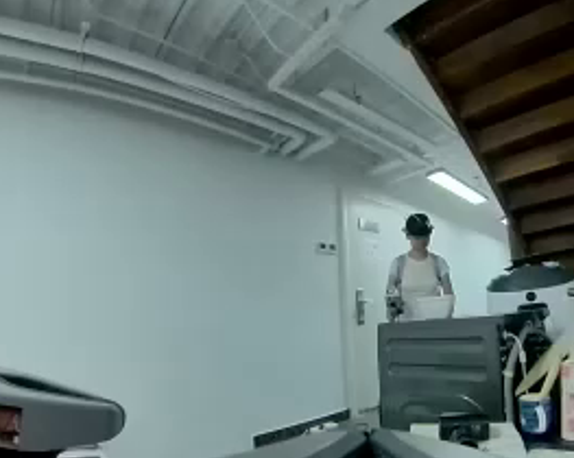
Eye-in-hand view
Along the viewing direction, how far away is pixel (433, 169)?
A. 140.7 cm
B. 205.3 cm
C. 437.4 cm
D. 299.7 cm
D

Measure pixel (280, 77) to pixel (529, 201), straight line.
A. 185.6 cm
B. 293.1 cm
A

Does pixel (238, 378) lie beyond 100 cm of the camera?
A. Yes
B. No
A

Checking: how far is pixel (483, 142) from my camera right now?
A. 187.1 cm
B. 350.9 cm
A

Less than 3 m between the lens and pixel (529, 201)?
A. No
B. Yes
B

